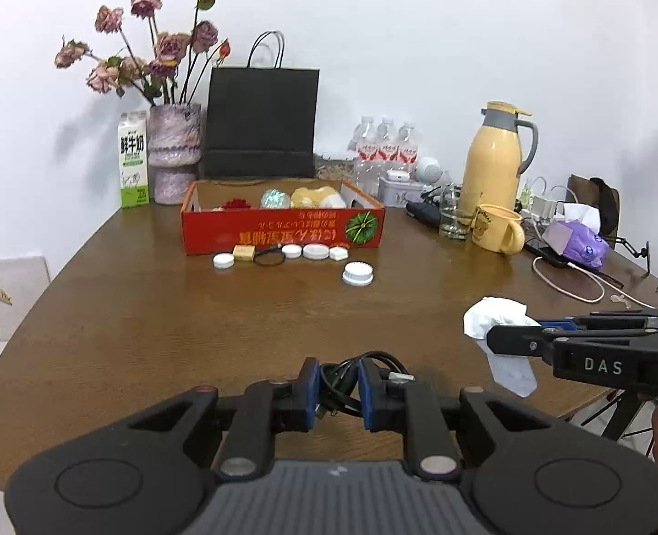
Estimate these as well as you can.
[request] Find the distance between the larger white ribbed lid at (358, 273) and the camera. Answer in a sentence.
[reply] The depth at the larger white ribbed lid at (358, 273) is 46.2cm.
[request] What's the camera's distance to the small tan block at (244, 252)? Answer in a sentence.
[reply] The camera is separated from the small tan block at (244, 252) by 50.0cm.
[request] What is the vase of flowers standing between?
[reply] The vase stands between the green and white carton and the black paper bag.
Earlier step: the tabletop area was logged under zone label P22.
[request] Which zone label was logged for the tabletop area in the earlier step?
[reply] Zone label P22
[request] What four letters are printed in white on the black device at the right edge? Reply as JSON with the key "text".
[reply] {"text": "DAAS"}
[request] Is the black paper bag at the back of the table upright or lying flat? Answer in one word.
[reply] Upright
